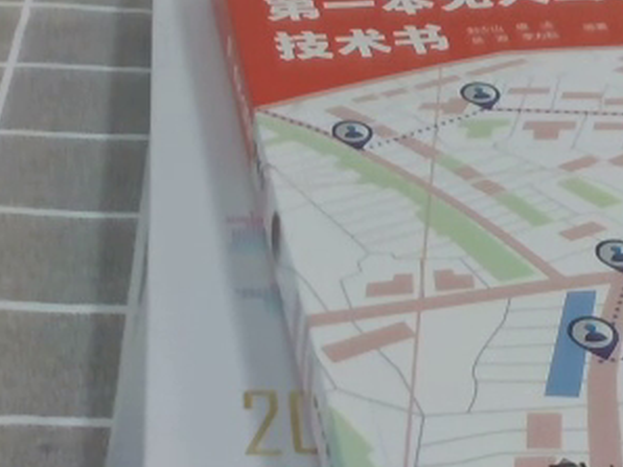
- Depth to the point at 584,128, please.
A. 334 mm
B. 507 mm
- A
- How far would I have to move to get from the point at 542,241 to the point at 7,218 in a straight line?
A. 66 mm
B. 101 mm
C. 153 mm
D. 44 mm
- C
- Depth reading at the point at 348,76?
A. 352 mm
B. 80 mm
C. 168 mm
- A
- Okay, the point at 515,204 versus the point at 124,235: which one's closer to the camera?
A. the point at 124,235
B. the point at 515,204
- B
